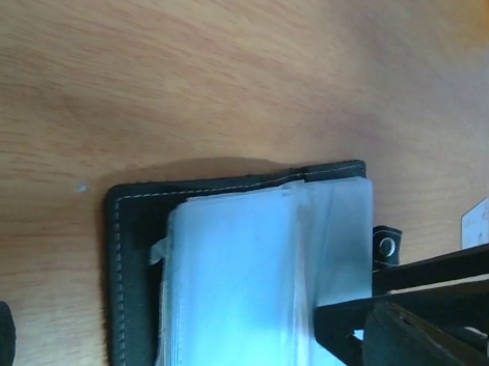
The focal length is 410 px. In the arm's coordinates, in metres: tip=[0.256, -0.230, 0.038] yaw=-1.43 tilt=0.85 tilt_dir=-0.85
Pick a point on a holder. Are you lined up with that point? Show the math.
Holder: at (128, 279)
Where the gripper would land if it went straight down: (118, 297)
Offset right in the picture ~ 0.004 m
Offset up in the picture ~ 0.005 m
Picture right, in the arm's axes = (cos(yaw), sin(yaw)) = (cos(-1.43), sin(-1.43)) = (0.140, -0.990)
Picture up, in the arm's axes = (-sin(yaw), cos(yaw)) = (0.990, 0.140)
Move = offset right * picture right + offset up * picture up = 0.004 * (0.140, -0.990) + 0.005 * (0.990, 0.140) = (0.006, -0.003) m
Target = tip + move = (0.256, -0.230) + (0.006, -0.003) = (0.262, -0.233) m
Length of the move = sqrt(0.006**2 + (-0.003)**2) = 0.007 m
Lined up (within 0.02 m)? 0.007 < 0.02, so yes
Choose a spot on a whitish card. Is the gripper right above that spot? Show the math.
Whitish card: at (476, 221)
Where the gripper would land if it went straight down: (118, 297)
Offset right in the picture ~ 0.386 m
Offset up in the picture ~ -0.007 m (as if seen from straight overhead; perspective puts the point's pixel above the landing spot)
Picture right, in the arm's axes = (cos(yaw), sin(yaw)) = (cos(-1.43), sin(-1.43)) = (0.140, -0.990)
Picture up, in the arm's axes = (-sin(yaw), cos(yaw)) = (0.990, 0.140)
Move = offset right * picture right + offset up * picture up = 0.386 * (0.140, -0.990) + (-0.007) * (0.990, 0.140) = (0.047, -0.383) m
Target = tip + move = (0.256, -0.230) + (0.047, -0.383) = (0.303, -0.613) m
Length of the move = sqrt(0.047**2 + (-0.383)**2) = 0.386 m
Lined up (within 0.02 m)? 0.386 >= 0.02, so no
